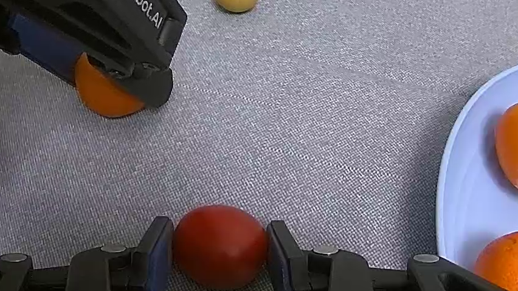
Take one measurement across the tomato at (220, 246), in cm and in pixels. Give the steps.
True size ≈ 2.6 cm
Edge pixels: (216, 289), (224, 205)
Apparent size = √((224 − 216)² + (289 − 205)²) = 84 px
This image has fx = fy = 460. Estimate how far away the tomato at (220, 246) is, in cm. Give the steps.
Depth = focal length × true size ÷ apparent size = 460 × 2.6 ÷ 84 = 14.2 cm
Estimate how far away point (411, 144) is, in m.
0.20
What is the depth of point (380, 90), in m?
0.22
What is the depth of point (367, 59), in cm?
23.2
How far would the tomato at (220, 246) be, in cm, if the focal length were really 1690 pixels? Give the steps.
Depth = focal length × true size ÷ apparent size = 1690 × 2.6 ÷ 84 = 52.3 cm
